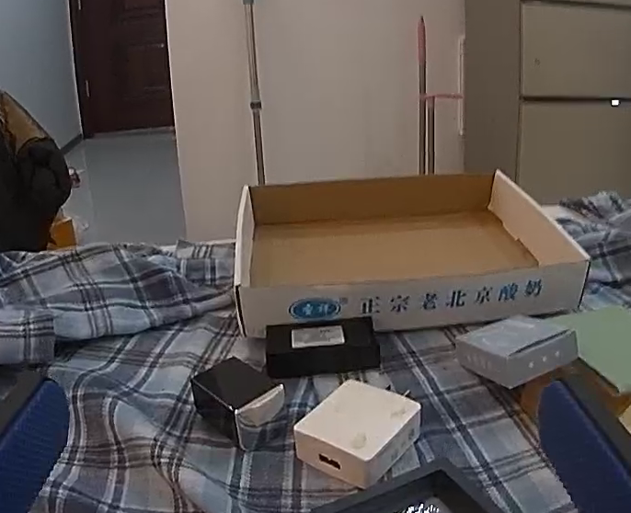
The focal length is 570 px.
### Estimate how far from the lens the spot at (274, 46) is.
5.4 feet

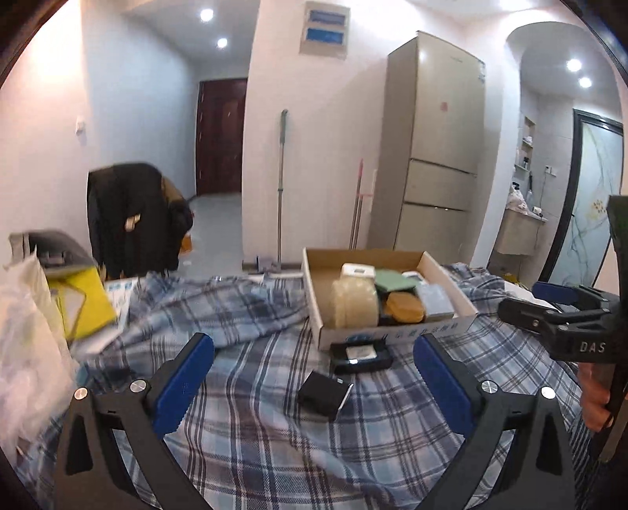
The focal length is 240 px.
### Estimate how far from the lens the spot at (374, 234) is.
5.6 feet

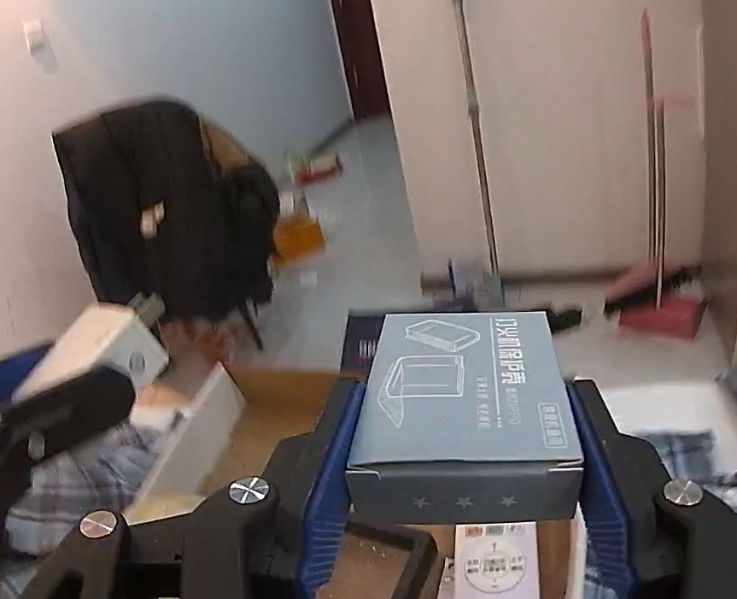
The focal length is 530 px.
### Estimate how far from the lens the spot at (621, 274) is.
5.2 feet

